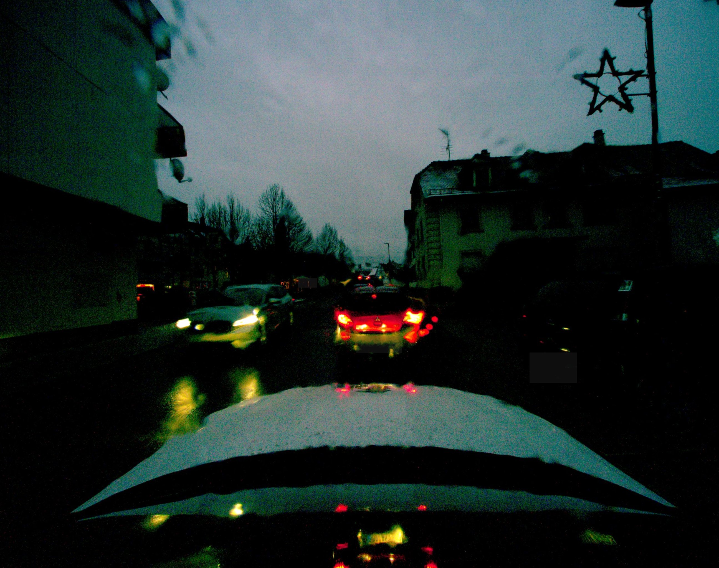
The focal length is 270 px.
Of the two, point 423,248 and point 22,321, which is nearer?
point 22,321

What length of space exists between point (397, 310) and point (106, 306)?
8.68 meters

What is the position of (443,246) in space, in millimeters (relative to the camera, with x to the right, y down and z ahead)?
(4844, -2196, 16556)

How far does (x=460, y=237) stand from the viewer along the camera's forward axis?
16.5m

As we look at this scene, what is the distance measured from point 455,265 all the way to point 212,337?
13.9m

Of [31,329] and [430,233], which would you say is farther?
[430,233]

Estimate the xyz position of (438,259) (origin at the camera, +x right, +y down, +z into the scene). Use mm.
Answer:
(4532, -1409, 16568)

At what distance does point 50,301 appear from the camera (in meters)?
6.52

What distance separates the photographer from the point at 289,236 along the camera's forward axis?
3285 cm

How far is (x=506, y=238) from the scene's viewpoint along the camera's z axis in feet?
53.4

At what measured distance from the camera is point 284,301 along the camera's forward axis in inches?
334

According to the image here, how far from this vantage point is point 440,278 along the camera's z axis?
1659cm

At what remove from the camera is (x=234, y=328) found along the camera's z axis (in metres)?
6.34

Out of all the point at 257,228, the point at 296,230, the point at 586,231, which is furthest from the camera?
the point at 296,230

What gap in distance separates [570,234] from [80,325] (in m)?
22.0

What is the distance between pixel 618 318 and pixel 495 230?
15142 mm

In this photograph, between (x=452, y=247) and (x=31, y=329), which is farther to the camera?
(x=452, y=247)

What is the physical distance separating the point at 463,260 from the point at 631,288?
14.4 m

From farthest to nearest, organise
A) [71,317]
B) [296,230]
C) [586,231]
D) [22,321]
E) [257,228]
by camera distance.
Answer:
[296,230], [257,228], [586,231], [71,317], [22,321]

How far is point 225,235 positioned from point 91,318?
6.20 metres

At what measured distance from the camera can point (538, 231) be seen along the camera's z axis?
16111 millimetres

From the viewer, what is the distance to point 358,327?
197 inches

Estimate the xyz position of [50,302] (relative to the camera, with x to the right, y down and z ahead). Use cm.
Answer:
(-760, 49, 651)
